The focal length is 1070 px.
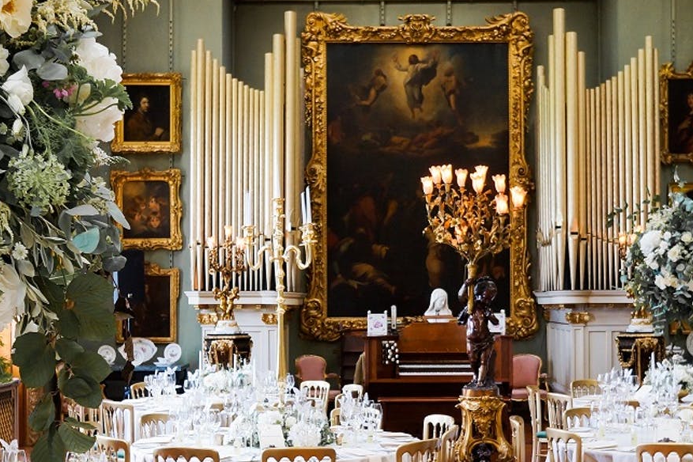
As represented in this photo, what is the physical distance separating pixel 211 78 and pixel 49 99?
10498 millimetres

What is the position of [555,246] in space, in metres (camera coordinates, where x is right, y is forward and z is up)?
(2.34, 11.93, -0.18)

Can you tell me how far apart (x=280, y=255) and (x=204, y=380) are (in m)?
3.09

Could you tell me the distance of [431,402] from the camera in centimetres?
1096

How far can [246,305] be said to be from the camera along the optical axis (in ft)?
37.8

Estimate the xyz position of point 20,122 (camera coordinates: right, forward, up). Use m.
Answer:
(-0.45, 1.49, 0.15)

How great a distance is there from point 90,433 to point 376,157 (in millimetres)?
11645

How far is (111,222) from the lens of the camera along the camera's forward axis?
172 centimetres

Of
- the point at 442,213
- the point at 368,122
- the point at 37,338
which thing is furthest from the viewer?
the point at 368,122

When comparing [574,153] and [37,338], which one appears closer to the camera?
[37,338]

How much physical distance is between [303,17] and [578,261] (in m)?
4.56

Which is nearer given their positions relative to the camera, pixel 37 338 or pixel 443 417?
pixel 37 338

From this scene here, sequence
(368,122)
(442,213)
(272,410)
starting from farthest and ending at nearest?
(368,122) > (442,213) > (272,410)

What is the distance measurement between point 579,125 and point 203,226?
4.32m

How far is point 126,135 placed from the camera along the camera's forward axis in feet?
39.7

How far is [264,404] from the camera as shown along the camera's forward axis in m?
7.64

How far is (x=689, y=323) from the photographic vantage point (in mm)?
8021

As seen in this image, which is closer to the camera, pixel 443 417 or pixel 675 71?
pixel 443 417

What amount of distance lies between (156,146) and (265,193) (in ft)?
4.37

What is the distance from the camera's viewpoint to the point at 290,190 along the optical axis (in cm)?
1206

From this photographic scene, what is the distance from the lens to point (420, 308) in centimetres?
1289

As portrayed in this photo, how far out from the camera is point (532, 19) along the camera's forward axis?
526 inches

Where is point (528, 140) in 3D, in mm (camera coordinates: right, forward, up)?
(2196, 12987, 1084)
